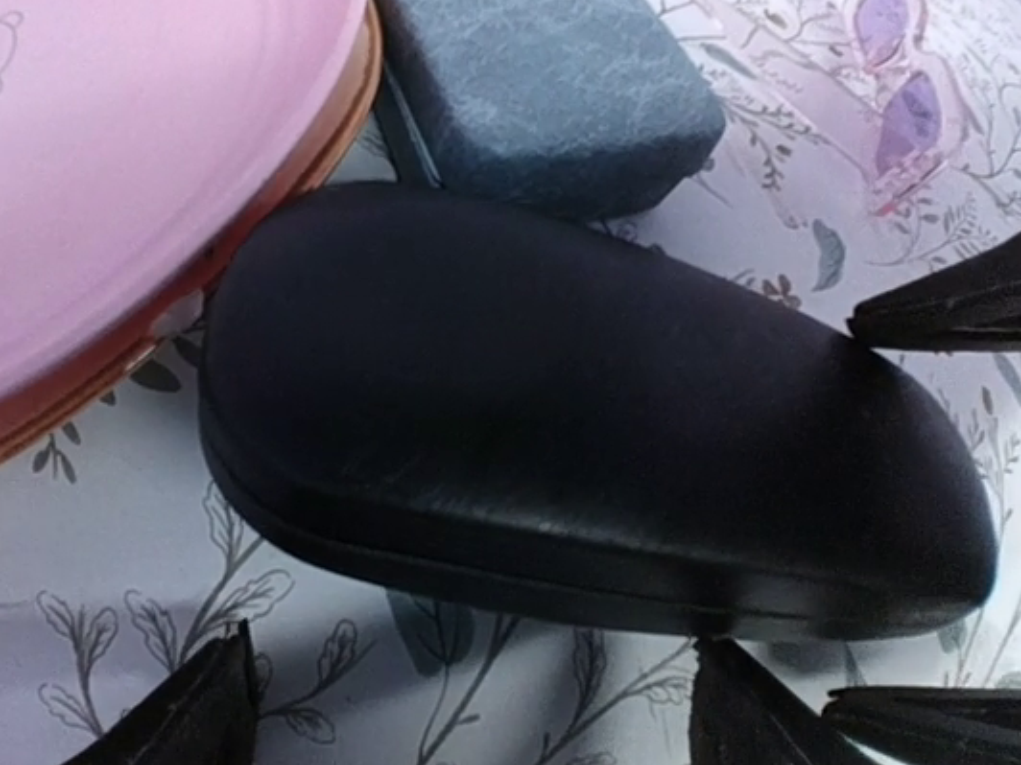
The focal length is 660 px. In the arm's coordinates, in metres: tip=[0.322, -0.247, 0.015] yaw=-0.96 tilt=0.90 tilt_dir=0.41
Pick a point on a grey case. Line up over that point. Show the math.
Grey case: at (542, 92)
Spot straight below the gripper: (455, 672)
Gap right in the image ≈ 0.008 m
Gap up in the image ≈ 0.101 m
Image right, in the arm's axes = (cos(yaw), sin(yaw)) = (cos(-0.96), sin(-0.96)) = (0.574, -0.819)
Image up, in the arm's axes = (-sin(yaw), cos(yaw)) = (0.819, 0.574)
Move = gap right × image right + gap up × image up = 0.008 × (0.574, -0.819) + 0.101 × (0.819, 0.574) = (0.087, 0.051) m
Target = tip + move = (0.322, -0.247) + (0.087, 0.051) = (0.409, -0.196) m
Distance to move = √(0.087² + 0.051²) = 0.101 m
Lined up already (within 0.02 m)? 0.101 ≥ 0.02, so no
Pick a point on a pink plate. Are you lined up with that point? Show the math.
Pink plate: at (94, 69)
Spot straight below the gripper: (455, 672)
Gap right in the image ≈ -0.085 m
Gap up in the image ≈ 0.111 m
Image right, in the arm's axes = (cos(yaw), sin(yaw)) = (cos(-0.96), sin(-0.96)) = (0.574, -0.819)
Image up, in the arm's axes = (-sin(yaw), cos(yaw)) = (0.819, 0.574)
Move = gap right × image right + gap up × image up = -0.085 × (0.574, -0.819) + 0.111 × (0.819, 0.574) = (0.042, 0.133) m
Target = tip + move = (0.322, -0.247) + (0.042, 0.133) = (0.364, -0.114) m
Distance to move = √(0.042² + 0.133²) = 0.139 m
Lined up (within 0.02 m)? 0.139 ≥ 0.02, so no
